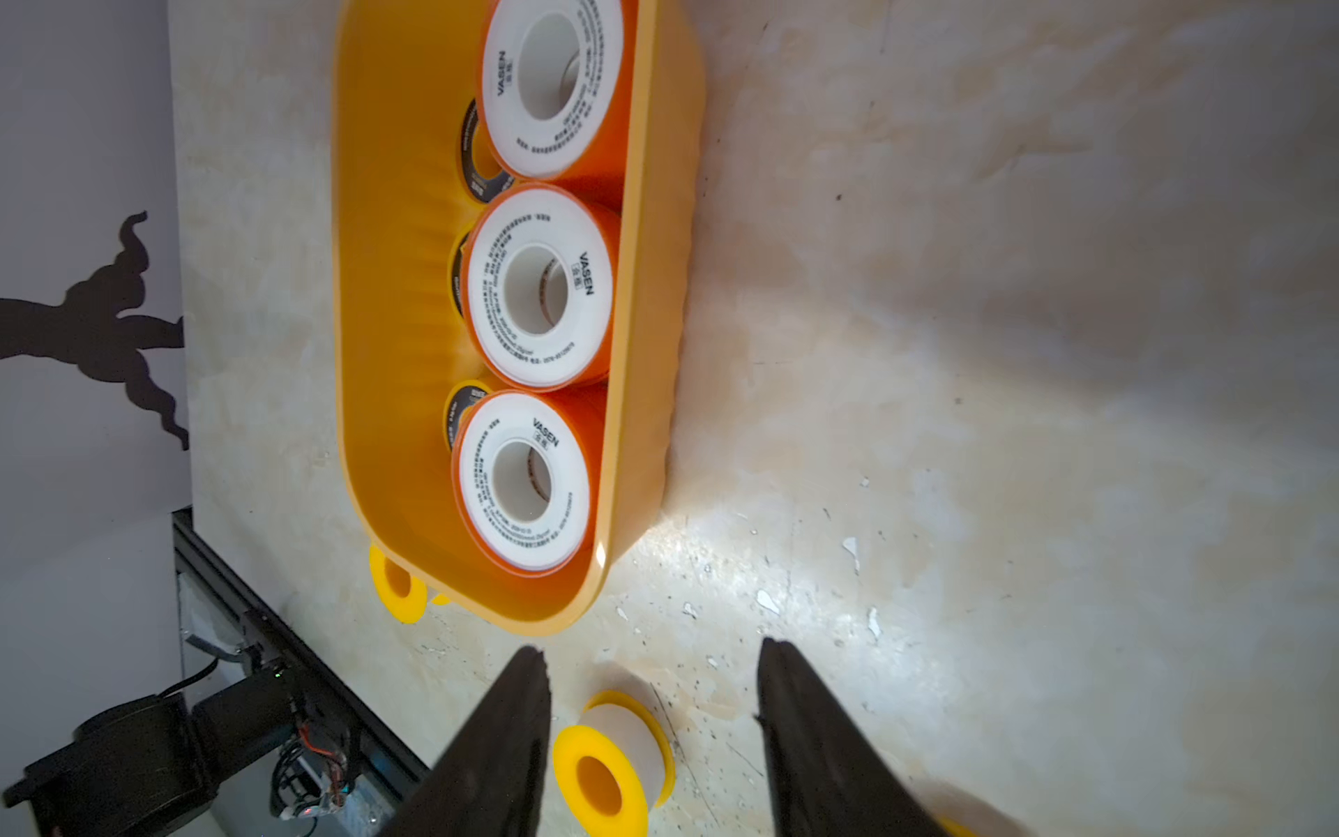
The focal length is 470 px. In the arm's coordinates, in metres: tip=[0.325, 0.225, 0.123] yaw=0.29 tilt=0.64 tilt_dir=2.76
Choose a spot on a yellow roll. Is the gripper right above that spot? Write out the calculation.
Yellow roll: pixel (612, 767)
Going straight down, the gripper lands at: (794, 520)
Gap right in the image ≈ -0.075 m
Gap up in the image ≈ -0.118 m
Image right, in the arm's axes = (cos(yaw), sin(yaw)) = (cos(0.29), sin(0.29)) = (0.958, 0.286)
Image up, in the arm's axes = (-sin(yaw), cos(yaw)) = (-0.286, 0.958)
Move = gap right × image right + gap up × image up = -0.075 × (0.958, 0.286) + (-0.118) × (-0.286, 0.958) = (-0.038, -0.134) m
New position = tip + move = (0.325, 0.225) + (-0.038, -0.134) = (0.287, 0.091) m
Distance to move = √((-0.038)² + (-0.134)²) = 0.139 m
Lined up (within 0.02 m)? 0.139 ≥ 0.02, so no
